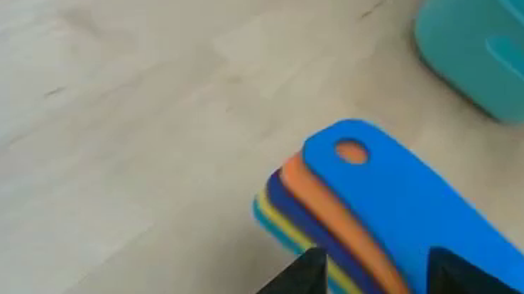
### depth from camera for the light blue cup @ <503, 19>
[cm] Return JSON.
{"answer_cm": 20.4}

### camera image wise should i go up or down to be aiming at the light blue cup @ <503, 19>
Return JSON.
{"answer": "up"}

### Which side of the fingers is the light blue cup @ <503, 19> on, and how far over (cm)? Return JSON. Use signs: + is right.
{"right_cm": 6.6}

